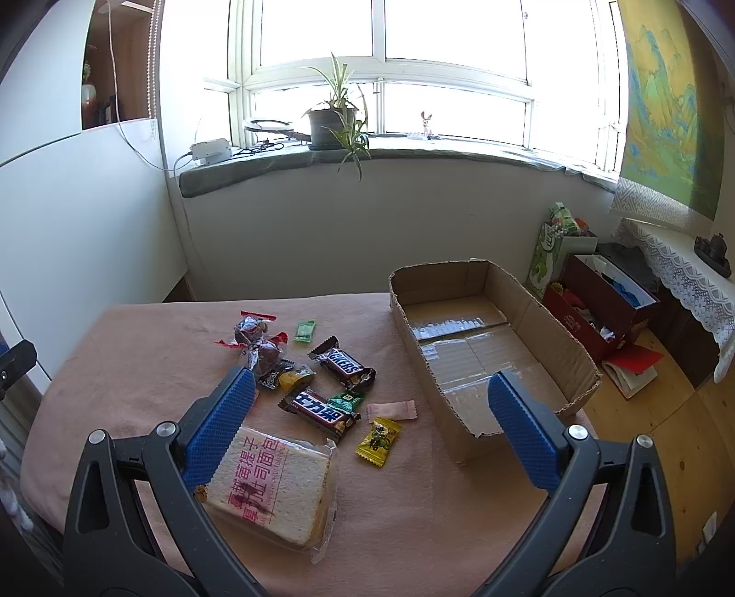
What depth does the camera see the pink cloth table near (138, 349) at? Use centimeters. Estimated at 33.0 centimeters.
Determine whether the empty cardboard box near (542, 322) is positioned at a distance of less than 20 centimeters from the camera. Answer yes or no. No
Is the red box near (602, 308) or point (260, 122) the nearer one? The nearer one is the red box near (602, 308).
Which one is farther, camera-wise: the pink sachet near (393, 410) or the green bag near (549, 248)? I'd go with the green bag.
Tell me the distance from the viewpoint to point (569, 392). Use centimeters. Depth: 24.6 centimeters.
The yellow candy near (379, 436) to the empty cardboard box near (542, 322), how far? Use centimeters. Roughly 23.5 centimeters in a straight line.
